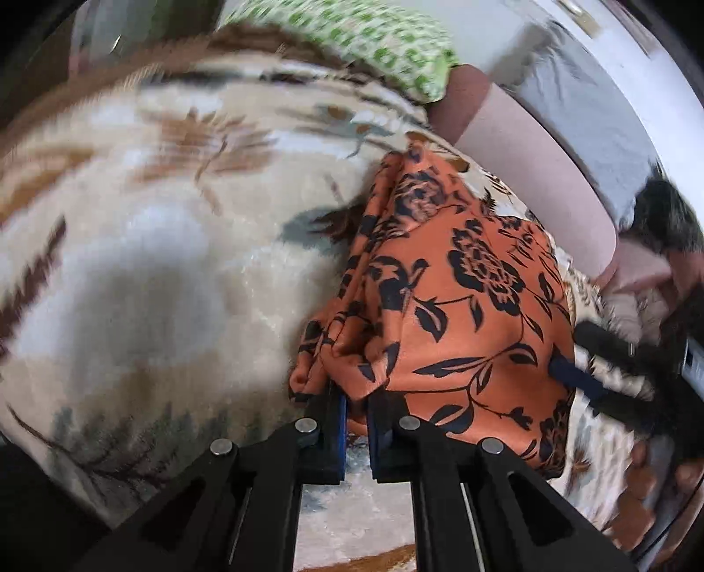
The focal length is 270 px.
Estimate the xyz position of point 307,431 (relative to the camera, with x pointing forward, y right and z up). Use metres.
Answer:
(0.073, -0.013, -0.038)

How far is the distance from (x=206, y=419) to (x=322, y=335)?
0.067 m

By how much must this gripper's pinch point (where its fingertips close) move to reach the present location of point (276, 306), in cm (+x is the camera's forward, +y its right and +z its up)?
(0.8, -3.9, 3.2)

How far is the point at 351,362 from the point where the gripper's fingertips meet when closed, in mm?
30

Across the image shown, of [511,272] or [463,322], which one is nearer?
[463,322]

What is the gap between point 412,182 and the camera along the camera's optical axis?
19.3 centimetres

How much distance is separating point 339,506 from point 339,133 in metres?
0.342

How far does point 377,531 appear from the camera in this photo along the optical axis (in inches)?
4.27

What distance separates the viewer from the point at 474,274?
6.07 inches

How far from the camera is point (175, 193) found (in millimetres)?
132

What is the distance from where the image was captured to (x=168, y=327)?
0.338ft

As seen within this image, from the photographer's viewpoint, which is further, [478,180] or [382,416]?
[478,180]

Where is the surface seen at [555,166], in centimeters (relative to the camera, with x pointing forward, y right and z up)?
(48.2, 52.7, 35.2)

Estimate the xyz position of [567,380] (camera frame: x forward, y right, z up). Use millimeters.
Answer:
(144, 158, -57)

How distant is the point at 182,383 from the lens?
98 mm

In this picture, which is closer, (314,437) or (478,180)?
(314,437)

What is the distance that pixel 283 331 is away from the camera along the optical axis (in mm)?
135

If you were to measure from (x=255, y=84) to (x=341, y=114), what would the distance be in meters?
0.133

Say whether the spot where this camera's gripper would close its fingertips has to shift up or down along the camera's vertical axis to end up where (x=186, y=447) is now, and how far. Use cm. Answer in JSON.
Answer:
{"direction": "down", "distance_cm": 2.8}

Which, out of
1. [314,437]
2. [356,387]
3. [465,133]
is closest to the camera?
[314,437]

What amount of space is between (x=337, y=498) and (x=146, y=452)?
0.094m

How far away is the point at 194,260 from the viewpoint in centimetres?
12.0

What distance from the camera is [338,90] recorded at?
0.339m

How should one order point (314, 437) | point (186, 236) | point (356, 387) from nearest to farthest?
1. point (314, 437)
2. point (356, 387)
3. point (186, 236)

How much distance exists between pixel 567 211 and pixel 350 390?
0.781 metres

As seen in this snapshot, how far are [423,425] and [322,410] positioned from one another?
3.4 cm

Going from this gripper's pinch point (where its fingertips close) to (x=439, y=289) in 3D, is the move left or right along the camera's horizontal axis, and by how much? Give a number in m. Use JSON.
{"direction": "right", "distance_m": 0.047}
